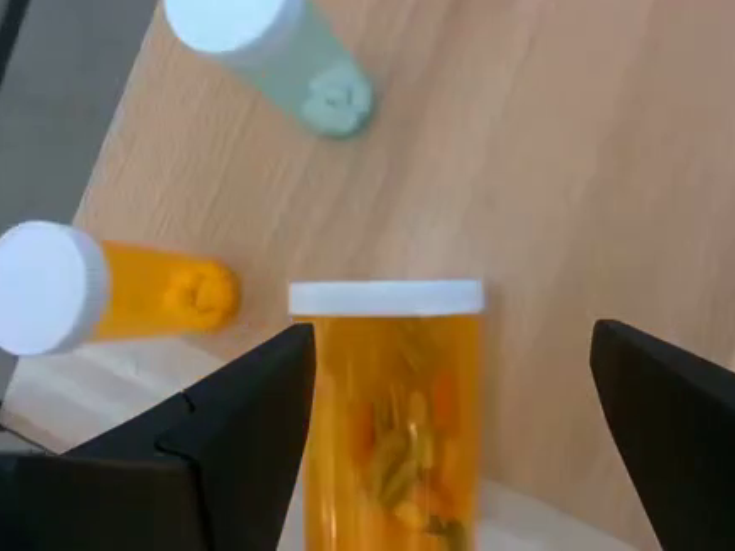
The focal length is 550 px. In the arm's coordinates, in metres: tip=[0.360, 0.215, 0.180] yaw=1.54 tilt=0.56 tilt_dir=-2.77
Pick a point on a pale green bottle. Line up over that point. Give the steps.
Pale green bottle: pixel (245, 19)
Where the gripper would land: (472, 346)
Error right in the picture ≈ -0.032 m
Error up in the picture ≈ 0.058 m
Picture right, in the arm's axes = (cos(yaw), sin(yaw)) = (cos(1.54), sin(1.54)) = (0.031, 1.000)
Picture up, in the arm's axes = (-sin(yaw), cos(yaw)) = (-1.000, 0.031)
Move = error right × picture right + error up × picture up = -0.032 × (0.031, 1.000) + 0.058 × (-1.000, 0.031) = (-0.059, -0.030) m
New position = tip + move = (0.360, 0.215) + (-0.059, -0.030) = (0.301, 0.185) m
Length of the move = √((-0.059)² + (-0.030)²) = 0.066 m
Already lined up (within 0.02 m)? 0.066 ≥ 0.02, so no
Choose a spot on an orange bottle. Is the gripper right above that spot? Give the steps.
Orange bottle: pixel (71, 289)
Where the gripper would land: (472, 346)
Error right in the picture ≈ -0.070 m
Error up in the picture ≈ 0.011 m
Picture right, in the arm's axes = (cos(yaw), sin(yaw)) = (cos(1.54), sin(1.54)) = (0.031, 1.000)
Picture up, in the arm's axes = (-sin(yaw), cos(yaw)) = (-1.000, 0.031)
Move = error right × picture right + error up × picture up = -0.070 × (0.031, 1.000) + 0.011 × (-1.000, 0.031) = (-0.013, -0.070) m
New position = tip + move = (0.360, 0.215) + (-0.013, -0.070) = (0.347, 0.145) m
Length of the move = √((-0.013)² + (-0.070)²) = 0.071 m
Lined up (within 0.02 m)? 0.071 ≥ 0.02, so no
